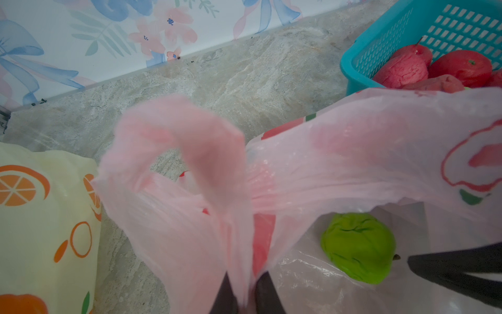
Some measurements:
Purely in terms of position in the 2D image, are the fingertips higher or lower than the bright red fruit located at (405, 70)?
Lower.
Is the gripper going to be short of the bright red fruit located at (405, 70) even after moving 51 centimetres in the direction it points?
Nope.
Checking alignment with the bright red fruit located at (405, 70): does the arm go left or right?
Right.
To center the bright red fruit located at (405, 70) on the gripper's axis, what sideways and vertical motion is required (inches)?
Right by 9.4 inches, up by 3.2 inches.
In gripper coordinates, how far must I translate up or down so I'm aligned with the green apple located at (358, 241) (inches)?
Down by 2.6 inches.
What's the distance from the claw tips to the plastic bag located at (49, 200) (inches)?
About 8.2 inches.
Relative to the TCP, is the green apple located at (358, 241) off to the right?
Yep.
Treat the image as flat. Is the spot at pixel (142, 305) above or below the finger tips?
Below.
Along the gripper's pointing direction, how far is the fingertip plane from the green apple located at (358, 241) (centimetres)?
About 6.6 centimetres.
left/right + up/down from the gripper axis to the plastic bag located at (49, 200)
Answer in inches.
Left by 7.6 inches, down by 0.9 inches.
